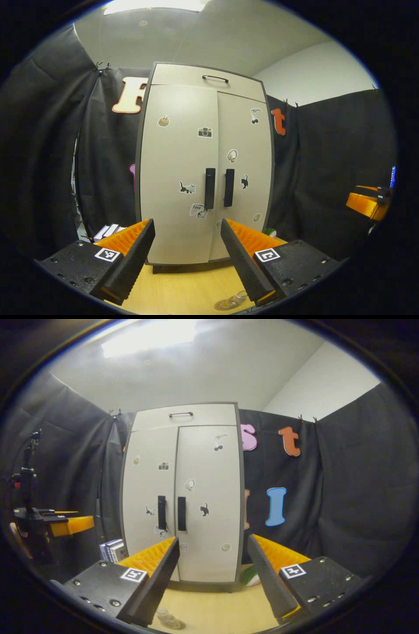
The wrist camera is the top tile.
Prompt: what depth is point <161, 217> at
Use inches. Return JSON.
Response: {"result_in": 15.3}

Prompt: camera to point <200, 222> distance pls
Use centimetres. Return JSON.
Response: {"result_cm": 43.1}

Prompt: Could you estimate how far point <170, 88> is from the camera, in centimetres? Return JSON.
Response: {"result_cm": 43.9}

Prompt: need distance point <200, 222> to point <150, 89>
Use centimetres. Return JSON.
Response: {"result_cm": 57.0}

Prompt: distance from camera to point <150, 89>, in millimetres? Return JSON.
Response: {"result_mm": 420}

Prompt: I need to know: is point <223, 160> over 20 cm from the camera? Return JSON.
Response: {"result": true}

